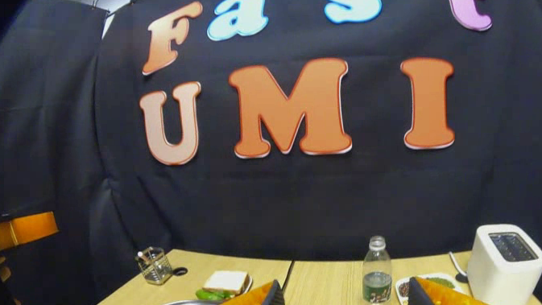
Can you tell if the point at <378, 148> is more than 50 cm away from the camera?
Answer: yes
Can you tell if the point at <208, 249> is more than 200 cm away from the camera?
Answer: no
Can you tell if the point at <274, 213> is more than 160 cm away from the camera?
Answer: no
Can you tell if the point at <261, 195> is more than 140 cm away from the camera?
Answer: no
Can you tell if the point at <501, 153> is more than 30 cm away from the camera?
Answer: yes
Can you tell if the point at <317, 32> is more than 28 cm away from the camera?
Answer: yes
